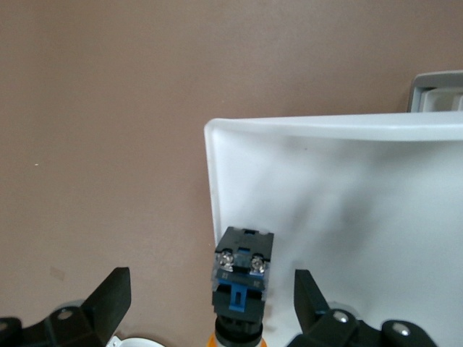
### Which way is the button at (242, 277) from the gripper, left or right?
right

